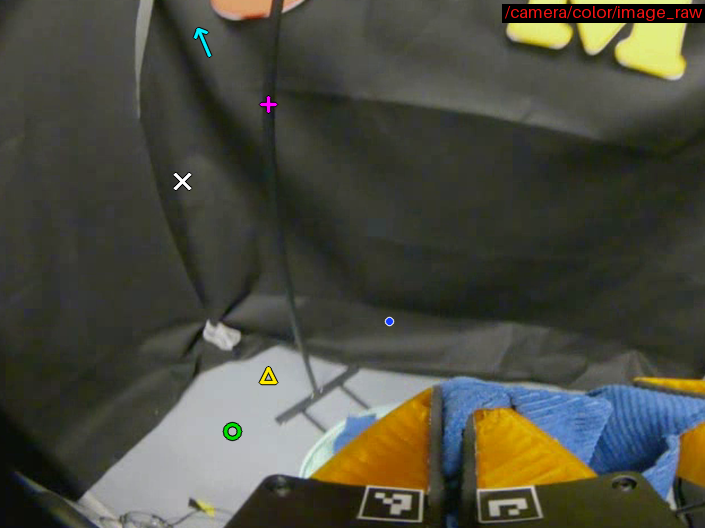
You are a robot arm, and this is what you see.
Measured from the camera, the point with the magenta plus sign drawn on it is 46.2 centimeters away.
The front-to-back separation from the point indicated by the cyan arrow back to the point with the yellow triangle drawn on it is 52.2 centimeters.
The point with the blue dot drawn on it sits 90.8 centimeters from the camera.
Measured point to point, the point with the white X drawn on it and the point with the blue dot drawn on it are 64.8 centimeters apart.
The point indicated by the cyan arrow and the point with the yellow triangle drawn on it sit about 103.0 centimeters from each other.
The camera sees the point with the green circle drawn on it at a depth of 92.2 centimeters.
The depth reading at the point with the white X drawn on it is 79.7 centimeters.
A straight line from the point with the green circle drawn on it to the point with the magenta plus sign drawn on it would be 95.2 centimeters long.
